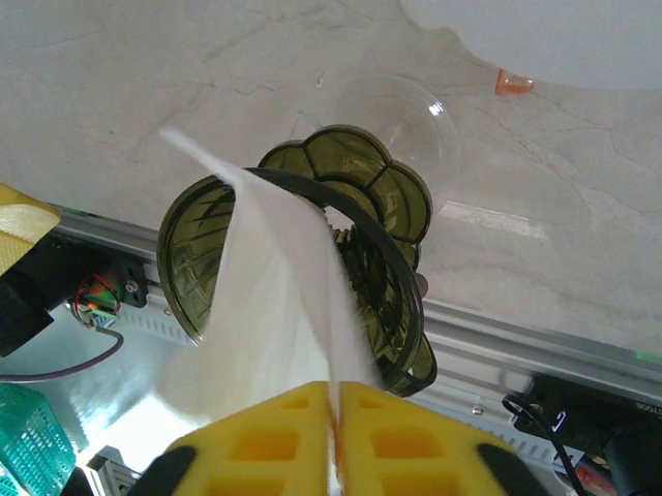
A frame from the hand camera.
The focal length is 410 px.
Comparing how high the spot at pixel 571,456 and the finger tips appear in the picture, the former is lower.
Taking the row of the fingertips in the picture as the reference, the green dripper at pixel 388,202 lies above it.
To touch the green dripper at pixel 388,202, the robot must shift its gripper 0.03 metres to the right, 0.01 metres up and 0.12 metres forward.
